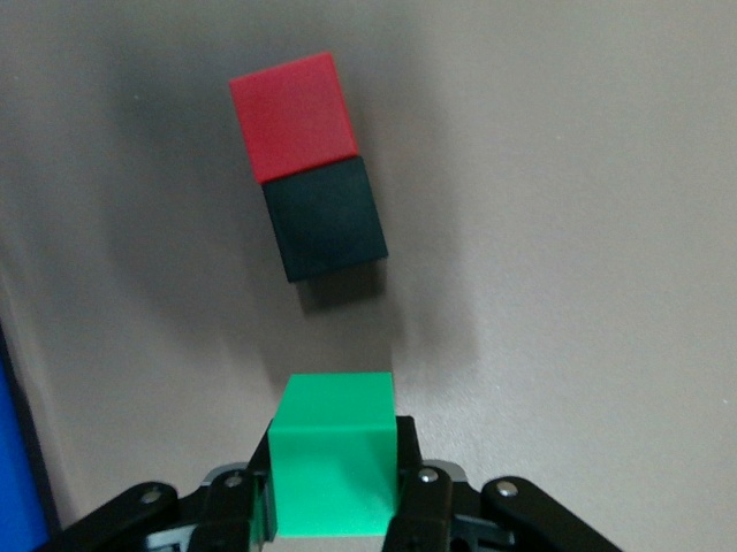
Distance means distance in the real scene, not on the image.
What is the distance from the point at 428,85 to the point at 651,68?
0.091 metres

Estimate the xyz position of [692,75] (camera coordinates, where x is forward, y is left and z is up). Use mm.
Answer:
(180, -131, 83)

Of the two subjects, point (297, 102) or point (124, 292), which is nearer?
point (297, 102)

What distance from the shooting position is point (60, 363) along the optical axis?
189 mm

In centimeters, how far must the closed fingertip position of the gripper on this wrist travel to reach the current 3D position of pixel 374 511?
4.4

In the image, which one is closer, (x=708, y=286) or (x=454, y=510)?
(x=454, y=510)

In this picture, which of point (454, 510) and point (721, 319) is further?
point (721, 319)

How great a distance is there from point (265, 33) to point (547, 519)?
7.60 inches

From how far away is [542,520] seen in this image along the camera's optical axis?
3.79 inches

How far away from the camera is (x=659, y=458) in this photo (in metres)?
0.189

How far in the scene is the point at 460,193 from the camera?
7.23 inches

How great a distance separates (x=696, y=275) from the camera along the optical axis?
184mm

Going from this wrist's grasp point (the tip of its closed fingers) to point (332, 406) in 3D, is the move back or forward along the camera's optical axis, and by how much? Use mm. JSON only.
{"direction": "back", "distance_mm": 32}

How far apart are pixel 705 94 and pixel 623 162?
0.042 meters

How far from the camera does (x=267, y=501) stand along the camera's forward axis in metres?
0.123

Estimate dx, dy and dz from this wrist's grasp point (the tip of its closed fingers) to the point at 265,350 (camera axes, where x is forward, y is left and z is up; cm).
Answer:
(2.4, 3.4, 2.9)

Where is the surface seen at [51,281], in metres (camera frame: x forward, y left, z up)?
(0.187, 0.136, -0.001)

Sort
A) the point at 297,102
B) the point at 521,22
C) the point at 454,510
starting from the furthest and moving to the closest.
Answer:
the point at 521,22, the point at 297,102, the point at 454,510

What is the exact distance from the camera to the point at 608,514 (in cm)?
19.1

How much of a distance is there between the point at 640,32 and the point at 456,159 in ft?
0.296

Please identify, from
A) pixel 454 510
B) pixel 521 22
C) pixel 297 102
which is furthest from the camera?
pixel 521 22

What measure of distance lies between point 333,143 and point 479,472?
0.483 ft

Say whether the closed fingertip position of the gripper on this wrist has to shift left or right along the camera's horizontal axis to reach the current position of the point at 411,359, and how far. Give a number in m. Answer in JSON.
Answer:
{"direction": "right", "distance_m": 0.028}

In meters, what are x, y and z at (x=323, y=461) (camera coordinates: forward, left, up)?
(0.120, 0.013, -0.050)

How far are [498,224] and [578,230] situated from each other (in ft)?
0.110

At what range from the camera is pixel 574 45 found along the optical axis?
0.590ft

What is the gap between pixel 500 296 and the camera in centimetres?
18.6
